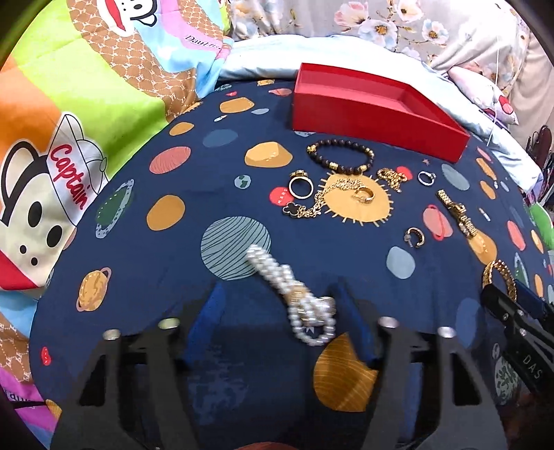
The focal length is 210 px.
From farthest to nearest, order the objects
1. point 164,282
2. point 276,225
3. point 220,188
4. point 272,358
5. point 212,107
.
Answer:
point 212,107, point 220,188, point 276,225, point 164,282, point 272,358

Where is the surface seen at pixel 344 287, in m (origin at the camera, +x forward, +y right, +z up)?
(0.102, 0.034, -0.032)

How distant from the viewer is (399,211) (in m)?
0.163

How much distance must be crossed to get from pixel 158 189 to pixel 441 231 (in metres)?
0.262

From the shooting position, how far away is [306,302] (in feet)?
0.358

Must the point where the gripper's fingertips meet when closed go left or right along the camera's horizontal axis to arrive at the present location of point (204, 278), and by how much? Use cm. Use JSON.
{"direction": "left", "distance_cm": 4.5}

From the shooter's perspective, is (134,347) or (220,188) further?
(220,188)

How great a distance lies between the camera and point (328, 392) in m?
0.084

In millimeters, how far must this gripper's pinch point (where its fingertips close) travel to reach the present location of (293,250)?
23

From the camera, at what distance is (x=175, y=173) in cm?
18.8

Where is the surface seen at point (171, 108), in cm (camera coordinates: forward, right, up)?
(27.9, -17.3, 19.0)

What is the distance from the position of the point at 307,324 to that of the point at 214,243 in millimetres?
81

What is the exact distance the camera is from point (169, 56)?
0.315 meters

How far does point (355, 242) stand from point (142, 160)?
24.2 centimetres

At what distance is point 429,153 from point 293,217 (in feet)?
0.708

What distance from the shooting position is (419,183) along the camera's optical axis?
7.36 inches

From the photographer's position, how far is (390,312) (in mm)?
111

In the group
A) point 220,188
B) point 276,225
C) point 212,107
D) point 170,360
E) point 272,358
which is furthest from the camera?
point 212,107

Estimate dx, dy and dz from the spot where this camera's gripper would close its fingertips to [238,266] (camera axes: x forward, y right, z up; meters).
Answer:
(0.001, -0.024, 0.009)

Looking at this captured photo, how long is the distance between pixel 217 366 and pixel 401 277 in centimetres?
12.8

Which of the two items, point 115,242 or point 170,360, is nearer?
point 170,360

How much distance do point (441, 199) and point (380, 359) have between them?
0.194m

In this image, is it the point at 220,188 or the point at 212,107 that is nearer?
the point at 220,188

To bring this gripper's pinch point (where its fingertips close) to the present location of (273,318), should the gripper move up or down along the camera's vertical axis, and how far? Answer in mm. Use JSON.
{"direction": "down", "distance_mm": 18}

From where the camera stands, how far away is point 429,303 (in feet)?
0.367

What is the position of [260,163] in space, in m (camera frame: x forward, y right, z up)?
(0.194, -0.016, 0.057)

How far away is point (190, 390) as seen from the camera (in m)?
0.082
